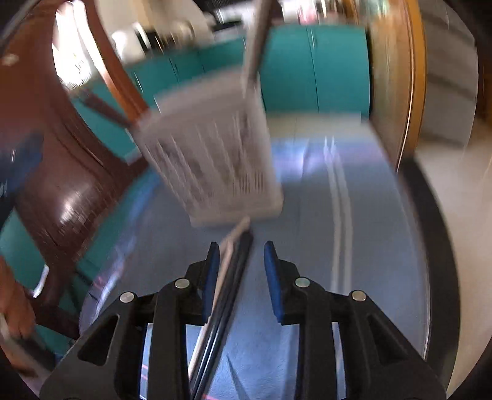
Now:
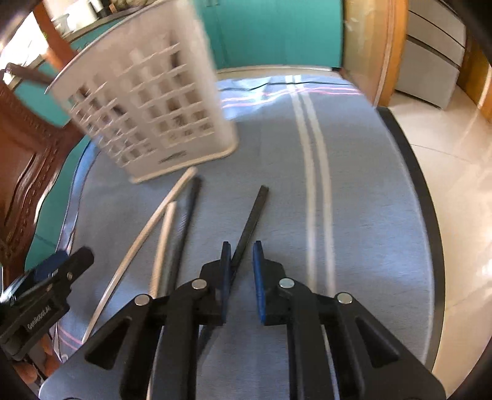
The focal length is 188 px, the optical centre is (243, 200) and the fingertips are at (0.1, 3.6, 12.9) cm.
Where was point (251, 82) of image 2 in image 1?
[293, 143]
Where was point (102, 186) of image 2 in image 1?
[161, 219]
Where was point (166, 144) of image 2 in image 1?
[228, 195]
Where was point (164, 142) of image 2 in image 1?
[226, 194]
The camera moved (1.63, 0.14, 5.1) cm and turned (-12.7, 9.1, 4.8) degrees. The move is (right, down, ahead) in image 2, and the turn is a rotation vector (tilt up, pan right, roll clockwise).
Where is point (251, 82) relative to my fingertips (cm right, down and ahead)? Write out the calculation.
In image 1: (293, 143)
Lens distortion: too large to triangulate
Depth ≈ 23.4 cm
Right of the camera ≈ 1.1 cm
Down from the camera ≈ -16.9 cm
Offset = (right, down, depth) − fingertips = (1.1, -16.9, 23.4) − (0.1, 3.6, 12.9) = (1.0, -20.5, 10.5) cm
If I closed now, would that point be between the fingertips? no
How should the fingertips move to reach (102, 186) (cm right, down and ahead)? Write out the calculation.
In image 1: (161, 219)
Lens distortion: too large to triangulate
Depth ≈ 19.5 cm
Right of the camera ≈ -18.4 cm
Down from the camera ≈ -1.8 cm
Offset = (right, down, depth) − fingertips = (-18.4, -1.8, 19.5) − (0.1, 3.6, 12.9) = (-18.5, -5.4, 6.6) cm
If I closed now, would that point be between the fingertips? no
